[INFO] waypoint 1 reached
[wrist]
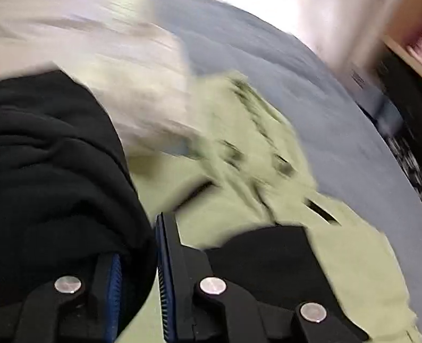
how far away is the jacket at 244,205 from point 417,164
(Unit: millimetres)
approximately 970 mm

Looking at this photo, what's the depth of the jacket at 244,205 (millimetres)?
approximately 410 mm

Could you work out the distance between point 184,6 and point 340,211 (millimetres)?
approximately 719 mm

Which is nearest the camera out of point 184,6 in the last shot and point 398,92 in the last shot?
point 184,6 in the last shot

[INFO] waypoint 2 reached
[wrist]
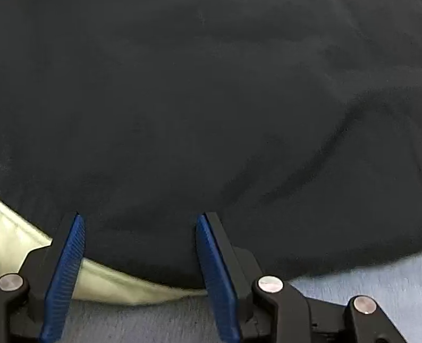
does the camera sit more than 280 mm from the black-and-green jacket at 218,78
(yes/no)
no

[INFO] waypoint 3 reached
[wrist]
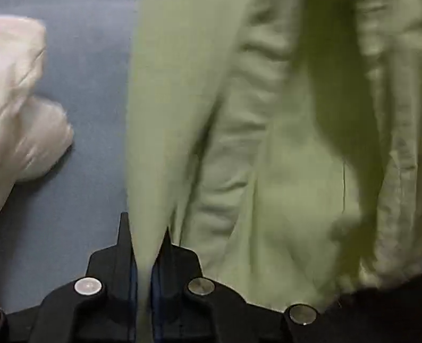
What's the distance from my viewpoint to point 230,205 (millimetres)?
approximately 151 mm

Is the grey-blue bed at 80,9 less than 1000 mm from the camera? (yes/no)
yes

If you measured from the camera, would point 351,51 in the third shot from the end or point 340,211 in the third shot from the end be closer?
point 340,211 in the third shot from the end

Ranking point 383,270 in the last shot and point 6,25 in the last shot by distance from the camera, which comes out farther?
point 6,25 in the last shot

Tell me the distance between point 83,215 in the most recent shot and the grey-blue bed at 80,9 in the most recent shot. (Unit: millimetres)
approximately 410 mm

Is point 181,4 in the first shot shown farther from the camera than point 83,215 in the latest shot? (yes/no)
yes

